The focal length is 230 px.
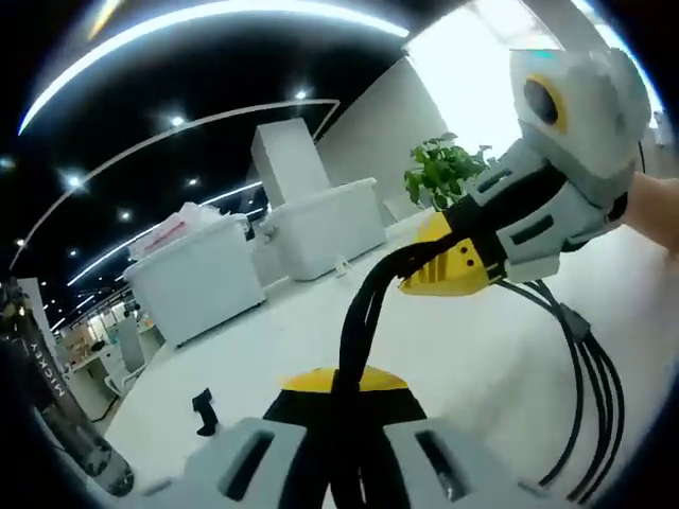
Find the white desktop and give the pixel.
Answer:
(467,361)

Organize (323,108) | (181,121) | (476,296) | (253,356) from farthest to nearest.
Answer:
(323,108)
(181,121)
(253,356)
(476,296)

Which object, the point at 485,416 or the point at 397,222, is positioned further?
the point at 397,222

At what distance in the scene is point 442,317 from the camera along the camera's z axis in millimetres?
227

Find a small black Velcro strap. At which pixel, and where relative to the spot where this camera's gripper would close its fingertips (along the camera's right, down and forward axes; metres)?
(204,411), offset (-0.174, 0.139, 0.061)

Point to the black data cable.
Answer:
(361,308)

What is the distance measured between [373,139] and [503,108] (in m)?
2.057

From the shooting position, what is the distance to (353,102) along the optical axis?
308.0 centimetres

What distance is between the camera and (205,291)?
544 mm

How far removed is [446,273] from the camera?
0.113 m

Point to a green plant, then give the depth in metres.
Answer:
[446,170], 0.724 metres

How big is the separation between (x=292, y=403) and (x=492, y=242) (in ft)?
0.390

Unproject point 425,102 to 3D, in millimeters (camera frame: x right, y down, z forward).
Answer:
(966, -1911, 2124)

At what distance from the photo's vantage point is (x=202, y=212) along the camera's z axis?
55.2 centimetres

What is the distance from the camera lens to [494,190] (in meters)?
0.109

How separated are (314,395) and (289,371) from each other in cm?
19.3

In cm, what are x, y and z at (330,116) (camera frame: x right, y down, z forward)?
(-29.7, -257.6, 345.6)

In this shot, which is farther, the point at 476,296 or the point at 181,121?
the point at 181,121

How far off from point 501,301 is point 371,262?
17.26 inches

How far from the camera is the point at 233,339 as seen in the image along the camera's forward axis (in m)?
0.422

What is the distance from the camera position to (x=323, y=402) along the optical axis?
0.231 feet
